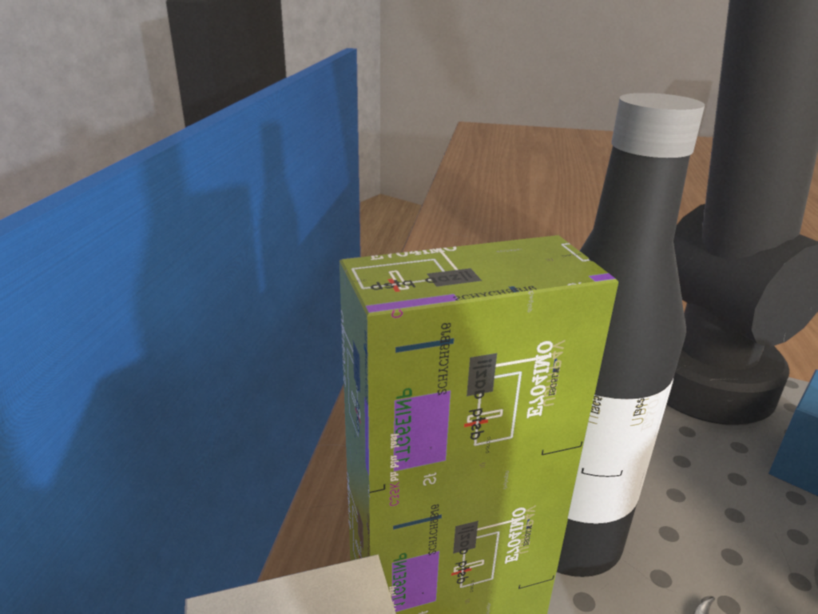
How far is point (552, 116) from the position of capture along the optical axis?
2.792 m

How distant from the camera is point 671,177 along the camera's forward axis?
0.230m

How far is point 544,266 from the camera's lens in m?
0.217

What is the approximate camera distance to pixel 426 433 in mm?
217

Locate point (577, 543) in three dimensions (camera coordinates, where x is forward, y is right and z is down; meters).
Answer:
(0.307, 0.084, 0.117)

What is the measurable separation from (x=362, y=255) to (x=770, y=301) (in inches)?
99.02

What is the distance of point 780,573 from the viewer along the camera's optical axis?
32.3 cm

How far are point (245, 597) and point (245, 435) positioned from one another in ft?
2.060

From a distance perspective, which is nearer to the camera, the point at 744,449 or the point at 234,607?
the point at 234,607

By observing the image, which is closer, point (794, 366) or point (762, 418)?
point (762, 418)

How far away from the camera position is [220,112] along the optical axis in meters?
0.690

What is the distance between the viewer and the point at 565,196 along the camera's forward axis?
0.834 metres

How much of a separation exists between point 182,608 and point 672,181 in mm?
689

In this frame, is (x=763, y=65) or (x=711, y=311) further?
(x=711, y=311)

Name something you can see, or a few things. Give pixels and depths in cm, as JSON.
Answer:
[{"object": "bottle", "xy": [635, 323], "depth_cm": 24.8}]

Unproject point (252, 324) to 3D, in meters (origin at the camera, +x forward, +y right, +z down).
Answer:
(0.801, -0.203, 0.022)

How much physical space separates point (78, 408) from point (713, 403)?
0.462m

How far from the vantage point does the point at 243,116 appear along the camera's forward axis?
0.711m
